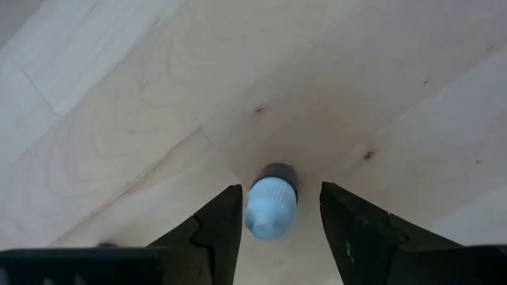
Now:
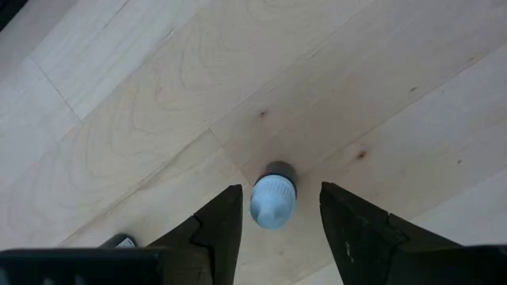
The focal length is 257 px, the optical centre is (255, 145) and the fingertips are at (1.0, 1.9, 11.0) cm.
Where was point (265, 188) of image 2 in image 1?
[262, 192]
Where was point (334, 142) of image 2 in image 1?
[337, 143]
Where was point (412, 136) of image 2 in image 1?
[423, 135]
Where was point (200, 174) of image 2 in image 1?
[192, 177]
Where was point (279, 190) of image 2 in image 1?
[277, 195]
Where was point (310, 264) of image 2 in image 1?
[311, 275]
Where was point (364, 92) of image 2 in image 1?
[369, 87]
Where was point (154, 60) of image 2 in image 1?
[138, 52]
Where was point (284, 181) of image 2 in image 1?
[283, 185]
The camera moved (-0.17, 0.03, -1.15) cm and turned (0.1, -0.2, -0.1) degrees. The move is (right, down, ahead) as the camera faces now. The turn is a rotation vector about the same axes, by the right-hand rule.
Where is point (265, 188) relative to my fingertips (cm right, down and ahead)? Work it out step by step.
Same point in image 1: (262, 192)
Lens distortion: small
With the camera's turn undone = (262, 192) rotated by (-0.1, 0.2, 0.1) degrees = (263, 192)
Disparity in y = 192 - 188 = 4 px, too small to triangulate
Depth ≈ 9.9 cm
Right of the camera = (x - centre x) · depth / focal length = (265 - 255) · 9.9 / 257 = 0.4 cm
Down from the camera = (y - centre y) · depth / focal length = (188 - 145) · 9.9 / 257 = 1.7 cm
From the fingertips = (right, down, depth) - fingertips = (0.4, 1.7, 9.9) - (1.0, 1.9, 11.0) = (-0.6, -0.2, -1.1) cm
Between the fingers? yes
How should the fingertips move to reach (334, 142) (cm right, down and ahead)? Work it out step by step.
Same point in image 1: (337, 143)
Lens distortion: small
With the camera's turn undone = (337, 143) rotated by (-0.1, 0.2, 0.1) degrees = (338, 144)
Disparity in x = 338 - 334 = 4 px, too small to triangulate
Depth ≈ 12.2 cm
Right of the camera = (x - centre x) · depth / focal length = (334 - 255) · 12.2 / 257 = 3.8 cm
Down from the camera = (y - centre y) · depth / focal length = (142 - 145) · 12.2 / 257 = -0.1 cm
From the fingertips = (right, down, depth) - fingertips = (3.8, -0.1, 12.2) - (1.0, 1.9, 11.0) = (2.8, -2.0, 1.2) cm
Between the fingers? no
